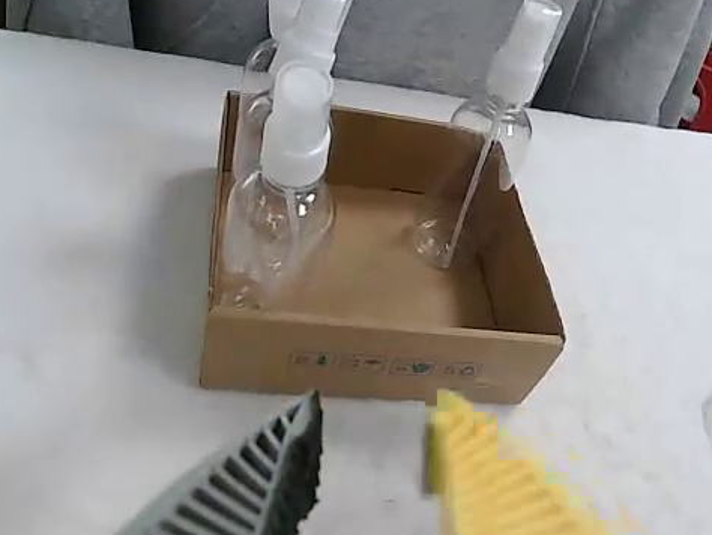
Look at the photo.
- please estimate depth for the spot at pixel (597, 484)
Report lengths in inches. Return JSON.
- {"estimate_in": 12.1}
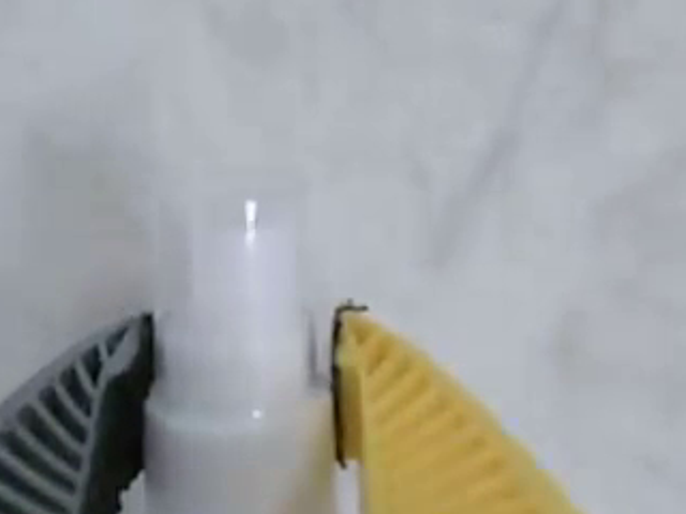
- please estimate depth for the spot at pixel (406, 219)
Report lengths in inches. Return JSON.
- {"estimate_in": 5.9}
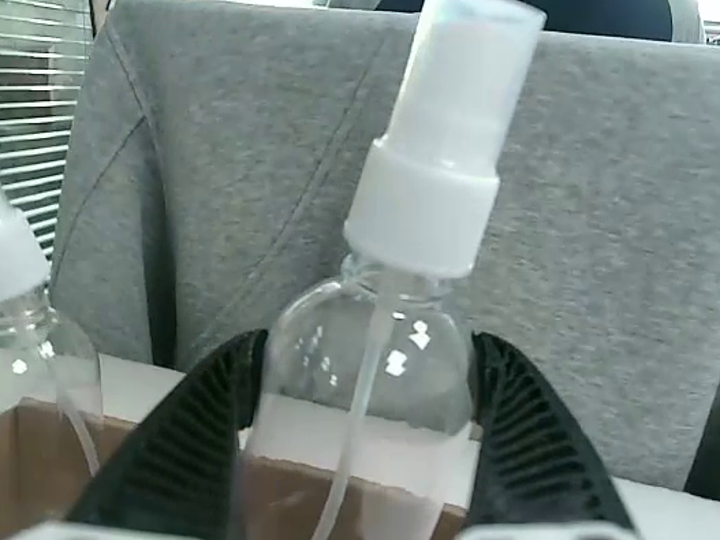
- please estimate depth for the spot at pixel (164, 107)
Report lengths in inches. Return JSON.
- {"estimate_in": 13.3}
